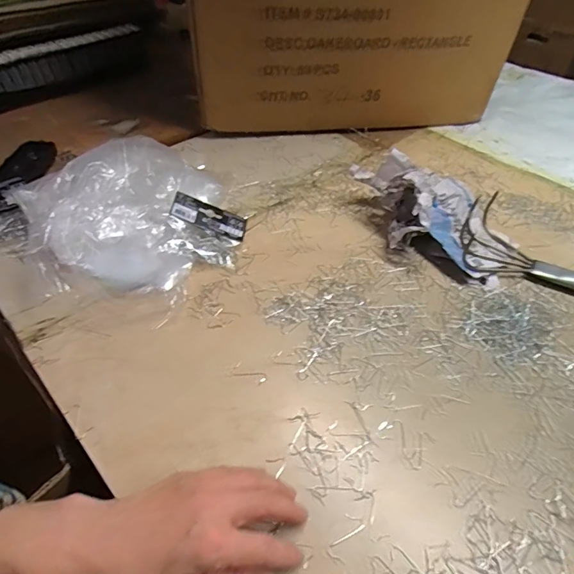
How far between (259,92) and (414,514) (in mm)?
618

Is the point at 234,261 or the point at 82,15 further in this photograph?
the point at 82,15

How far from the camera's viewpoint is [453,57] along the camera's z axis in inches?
27.04

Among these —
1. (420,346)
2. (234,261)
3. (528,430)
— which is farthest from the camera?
(234,261)

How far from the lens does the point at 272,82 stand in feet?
2.196

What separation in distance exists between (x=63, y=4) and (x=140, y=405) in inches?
36.04

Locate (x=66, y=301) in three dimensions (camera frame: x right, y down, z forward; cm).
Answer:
(-24.7, 1.6, 47.3)

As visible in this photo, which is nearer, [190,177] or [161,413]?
[161,413]

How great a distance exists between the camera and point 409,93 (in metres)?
0.724

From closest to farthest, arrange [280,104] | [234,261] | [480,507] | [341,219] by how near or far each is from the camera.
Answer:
[480,507] < [234,261] < [341,219] < [280,104]

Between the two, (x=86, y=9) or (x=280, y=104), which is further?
(x=86, y=9)

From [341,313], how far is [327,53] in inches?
16.63

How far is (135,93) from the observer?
0.858 meters

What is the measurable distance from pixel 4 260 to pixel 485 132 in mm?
788

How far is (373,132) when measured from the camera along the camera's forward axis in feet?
2.507

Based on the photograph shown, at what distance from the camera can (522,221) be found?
59.5 centimetres

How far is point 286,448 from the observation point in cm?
36.6

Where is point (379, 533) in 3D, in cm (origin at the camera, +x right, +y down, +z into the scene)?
(7.1, 18.9, 32.3)

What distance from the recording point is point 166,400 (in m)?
0.399

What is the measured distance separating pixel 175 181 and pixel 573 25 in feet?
5.729

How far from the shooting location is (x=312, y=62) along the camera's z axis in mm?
651

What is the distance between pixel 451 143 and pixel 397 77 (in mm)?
147

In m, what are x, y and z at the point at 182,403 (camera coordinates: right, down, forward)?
(-0.098, 0.110, 0.396)
